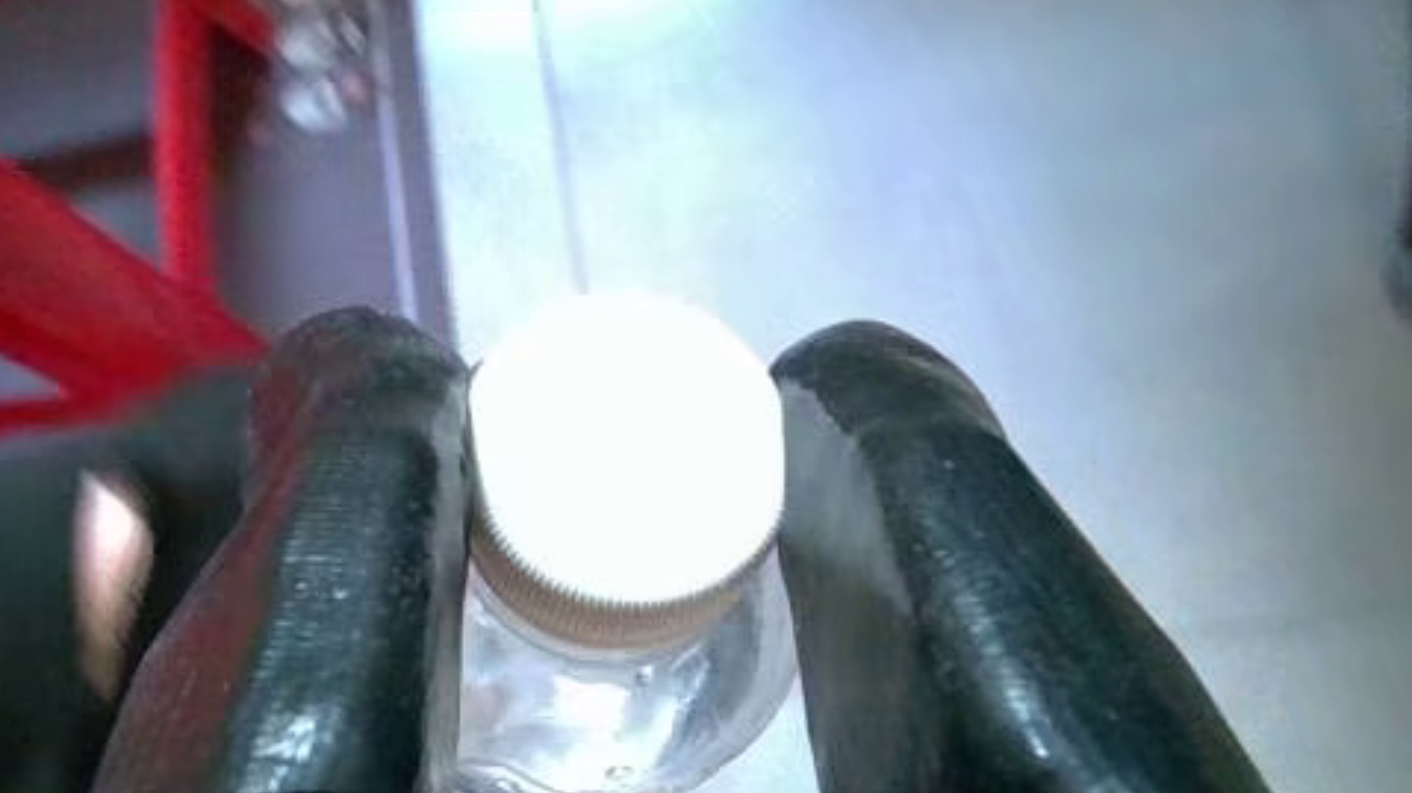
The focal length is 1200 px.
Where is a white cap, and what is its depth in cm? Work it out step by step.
Pixel: (626, 420)
Endpoints: (626, 296), (626, 644)
Apparent size = 644 − 296 = 348 px
Physical size ≈ 2.7 cm
Distance = focal length × physical size ÷ apparent size = 1200 × 2.7 ÷ 348 = 9.3 cm
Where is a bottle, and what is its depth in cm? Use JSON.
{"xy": [626, 596], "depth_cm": 8.6}
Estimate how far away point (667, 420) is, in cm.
9.1
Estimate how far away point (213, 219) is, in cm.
87.9
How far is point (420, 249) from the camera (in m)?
0.839
